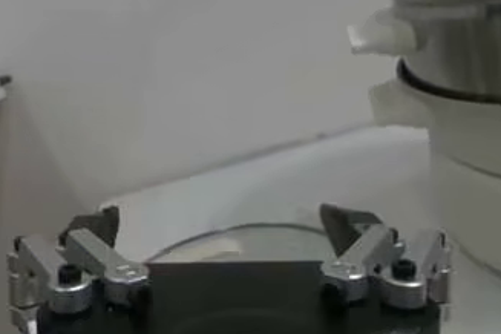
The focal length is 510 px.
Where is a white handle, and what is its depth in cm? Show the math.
Location: (382, 36)
Opposite edges: (348, 32), (414, 32)
Span in the image = 414 - 348 = 66 px
True span ≈ 5.0 cm
Depth = focal length · true span / span in the image = 510 · 5.0 / 66 = 38.6 cm
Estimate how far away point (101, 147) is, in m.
0.750
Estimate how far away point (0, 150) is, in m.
0.759
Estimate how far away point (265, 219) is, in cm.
55.6
